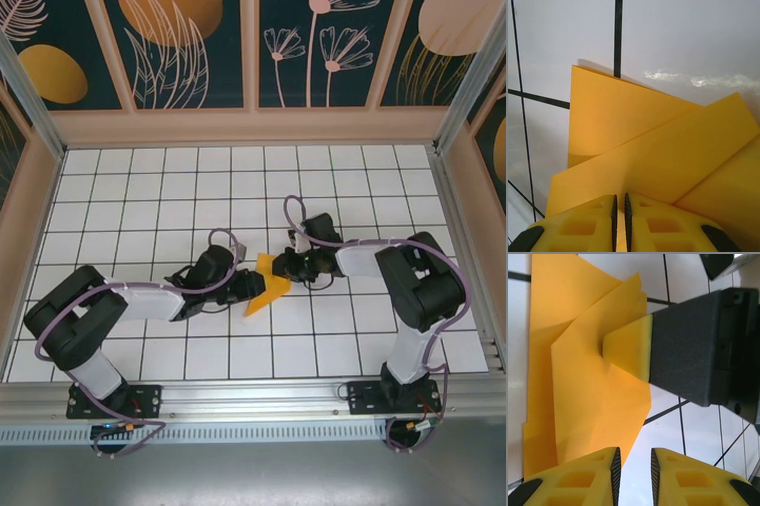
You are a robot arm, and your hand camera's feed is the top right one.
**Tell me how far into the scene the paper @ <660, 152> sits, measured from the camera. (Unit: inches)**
~3.1 in

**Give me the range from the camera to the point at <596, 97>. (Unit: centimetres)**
~9.4 cm

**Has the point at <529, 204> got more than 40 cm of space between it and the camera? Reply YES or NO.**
NO

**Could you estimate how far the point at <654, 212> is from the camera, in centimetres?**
~7.2 cm

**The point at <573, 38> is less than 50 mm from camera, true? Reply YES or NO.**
NO

